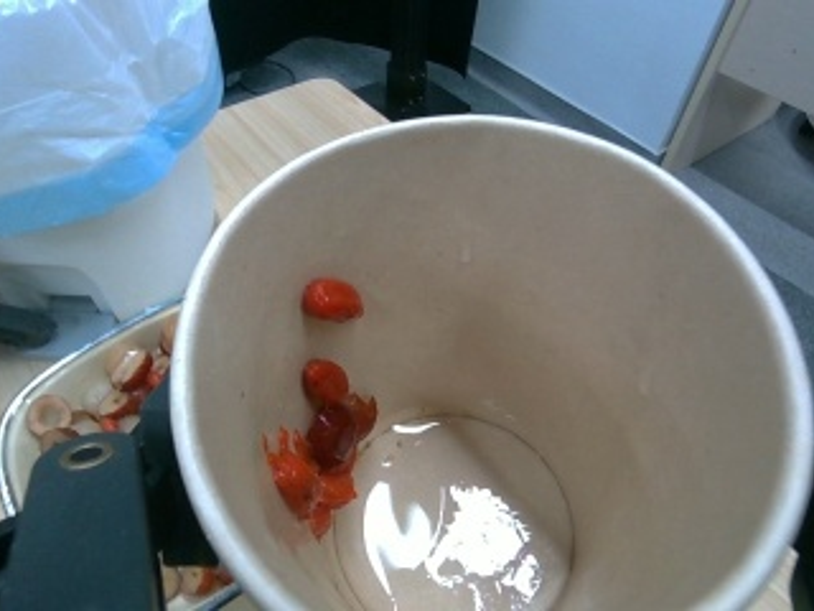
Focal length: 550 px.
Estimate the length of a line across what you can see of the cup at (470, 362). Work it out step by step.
Actual span ~ 7.7 cm
Edges: (174, 362), (802, 362)
Span in the image = 802 - 174 = 628 px
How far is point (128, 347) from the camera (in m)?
0.27
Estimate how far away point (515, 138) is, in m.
0.09
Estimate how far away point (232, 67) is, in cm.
168.5
